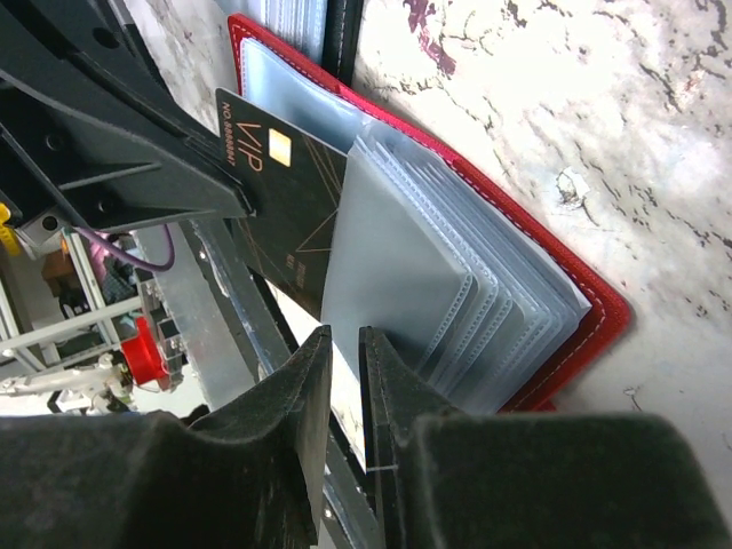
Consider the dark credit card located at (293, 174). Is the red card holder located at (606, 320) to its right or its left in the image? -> right
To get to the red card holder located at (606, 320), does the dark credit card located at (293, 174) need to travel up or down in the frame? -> down
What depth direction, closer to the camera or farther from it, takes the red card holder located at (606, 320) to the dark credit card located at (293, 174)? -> farther
